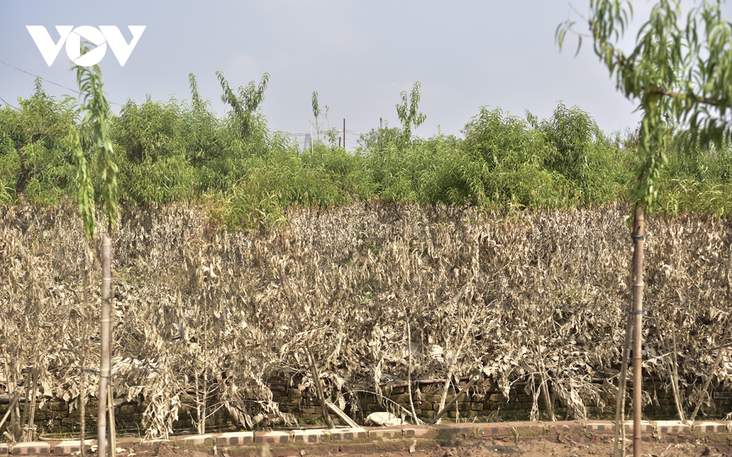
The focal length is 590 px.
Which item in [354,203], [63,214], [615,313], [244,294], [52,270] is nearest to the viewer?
[244,294]

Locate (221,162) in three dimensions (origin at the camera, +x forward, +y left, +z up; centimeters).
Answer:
(2600, 634, 290)

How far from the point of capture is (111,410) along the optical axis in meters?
4.24

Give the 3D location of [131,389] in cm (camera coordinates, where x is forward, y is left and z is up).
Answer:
(535, 211, -145)

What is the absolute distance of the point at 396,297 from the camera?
6266mm

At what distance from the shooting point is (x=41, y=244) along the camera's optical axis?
1128 cm

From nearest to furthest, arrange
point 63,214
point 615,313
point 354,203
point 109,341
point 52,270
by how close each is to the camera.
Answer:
point 109,341 → point 615,313 → point 52,270 → point 63,214 → point 354,203

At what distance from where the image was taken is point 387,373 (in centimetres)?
690

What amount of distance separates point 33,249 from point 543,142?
1212 cm

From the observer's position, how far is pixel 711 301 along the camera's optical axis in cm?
618

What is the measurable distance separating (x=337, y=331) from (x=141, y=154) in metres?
13.4

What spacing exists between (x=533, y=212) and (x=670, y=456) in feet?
26.0

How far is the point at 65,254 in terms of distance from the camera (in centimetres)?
1105

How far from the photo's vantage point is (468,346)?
6211 mm

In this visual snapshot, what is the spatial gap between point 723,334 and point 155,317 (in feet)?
20.1

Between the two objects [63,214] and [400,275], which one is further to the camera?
[63,214]

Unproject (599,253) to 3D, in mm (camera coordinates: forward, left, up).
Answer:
(9406, -3703, -401)

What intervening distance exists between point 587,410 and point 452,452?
2125 mm

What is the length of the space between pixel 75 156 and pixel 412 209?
1489cm

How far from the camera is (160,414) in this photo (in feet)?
16.8

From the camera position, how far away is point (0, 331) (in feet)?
18.0

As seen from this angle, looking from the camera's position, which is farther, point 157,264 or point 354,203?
point 354,203
